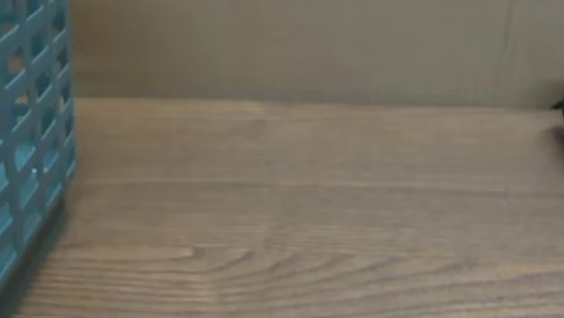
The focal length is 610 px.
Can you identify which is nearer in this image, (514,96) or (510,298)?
(510,298)

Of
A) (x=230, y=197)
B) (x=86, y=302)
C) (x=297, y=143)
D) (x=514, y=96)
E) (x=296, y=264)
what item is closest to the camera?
(x=86, y=302)

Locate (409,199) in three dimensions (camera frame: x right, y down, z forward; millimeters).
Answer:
(97, 31, 461)

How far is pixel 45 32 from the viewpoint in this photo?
33.5 centimetres

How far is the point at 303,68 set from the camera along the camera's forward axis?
0.610m

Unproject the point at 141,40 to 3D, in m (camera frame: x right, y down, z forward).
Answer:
(-0.141, -0.118, 0.608)

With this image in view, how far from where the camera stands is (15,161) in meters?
0.316

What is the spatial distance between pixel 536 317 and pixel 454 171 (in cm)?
17.2

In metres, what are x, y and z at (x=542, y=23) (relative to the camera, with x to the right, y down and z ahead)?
(0.242, -0.126, 0.575)

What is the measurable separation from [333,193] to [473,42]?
231 millimetres

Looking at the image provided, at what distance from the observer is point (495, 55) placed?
1.941 feet

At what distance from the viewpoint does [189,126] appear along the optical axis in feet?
1.876

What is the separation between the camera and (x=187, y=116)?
23.19 inches

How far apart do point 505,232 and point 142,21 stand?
1.273ft

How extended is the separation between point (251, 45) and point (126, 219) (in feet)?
0.798

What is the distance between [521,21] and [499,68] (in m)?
0.047

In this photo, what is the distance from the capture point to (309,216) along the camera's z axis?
43.9cm

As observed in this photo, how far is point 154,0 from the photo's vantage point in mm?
588

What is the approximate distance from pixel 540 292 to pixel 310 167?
0.670ft

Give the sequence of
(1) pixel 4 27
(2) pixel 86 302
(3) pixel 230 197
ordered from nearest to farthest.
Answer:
(1) pixel 4 27, (2) pixel 86 302, (3) pixel 230 197

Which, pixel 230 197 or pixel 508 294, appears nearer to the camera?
pixel 508 294

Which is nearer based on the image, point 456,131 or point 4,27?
point 4,27

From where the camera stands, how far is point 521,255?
15.80 inches
